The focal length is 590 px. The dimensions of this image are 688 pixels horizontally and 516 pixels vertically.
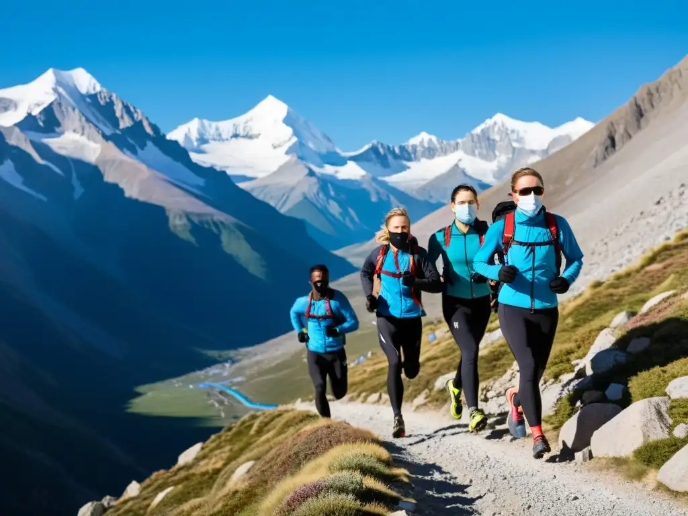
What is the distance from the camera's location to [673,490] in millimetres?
9109

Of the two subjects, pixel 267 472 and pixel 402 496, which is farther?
pixel 267 472

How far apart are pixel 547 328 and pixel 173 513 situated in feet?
67.6

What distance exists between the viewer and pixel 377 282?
44.4 feet

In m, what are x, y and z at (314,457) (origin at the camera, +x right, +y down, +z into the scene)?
(-0.73, 4.89, 14.58)

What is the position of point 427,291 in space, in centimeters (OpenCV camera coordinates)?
(181, 72, 1282)

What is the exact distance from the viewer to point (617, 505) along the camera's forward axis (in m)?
8.99

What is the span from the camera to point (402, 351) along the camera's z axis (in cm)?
1445

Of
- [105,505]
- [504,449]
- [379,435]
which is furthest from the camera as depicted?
[105,505]

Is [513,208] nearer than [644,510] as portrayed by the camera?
No

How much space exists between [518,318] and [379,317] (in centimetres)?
390

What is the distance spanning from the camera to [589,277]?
70000 millimetres

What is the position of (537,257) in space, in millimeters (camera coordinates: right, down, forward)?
(3328, -6, 10234)

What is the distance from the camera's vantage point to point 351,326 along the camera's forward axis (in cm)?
1595

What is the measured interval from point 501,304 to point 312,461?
19.3 feet

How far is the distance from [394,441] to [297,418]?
1739cm

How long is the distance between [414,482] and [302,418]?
21371mm

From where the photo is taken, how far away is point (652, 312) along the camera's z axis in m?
17.8

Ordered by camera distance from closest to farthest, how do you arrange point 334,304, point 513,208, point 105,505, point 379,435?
point 513,208 → point 334,304 → point 379,435 → point 105,505

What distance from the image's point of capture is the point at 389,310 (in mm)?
13352

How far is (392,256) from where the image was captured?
1325cm

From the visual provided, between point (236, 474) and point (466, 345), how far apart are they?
15.5 meters
